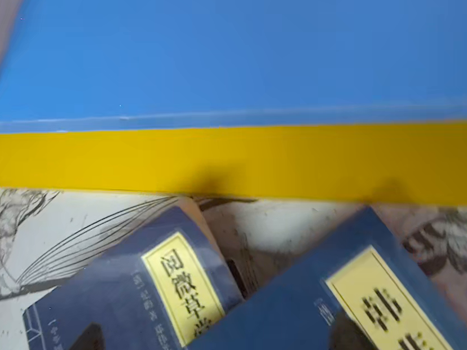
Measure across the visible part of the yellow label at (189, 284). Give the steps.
Physical size ≈ 3.0 cm
Edges: (161, 299), (207, 276)
Size in pixels = √((207 - 161)² + (299 - 276)²) = 51 px
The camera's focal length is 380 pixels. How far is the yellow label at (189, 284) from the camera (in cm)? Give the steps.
Distance from the camera = focal length · physical size / size in pixels = 380 · 3.0 / 51 = 22.4 cm
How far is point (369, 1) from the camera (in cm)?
12.0
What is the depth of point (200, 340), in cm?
19.7
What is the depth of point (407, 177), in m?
0.224
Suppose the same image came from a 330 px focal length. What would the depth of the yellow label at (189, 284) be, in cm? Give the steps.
Distance from the camera = focal length · physical size / size in pixels = 330 · 3.0 / 51 = 19.4 cm
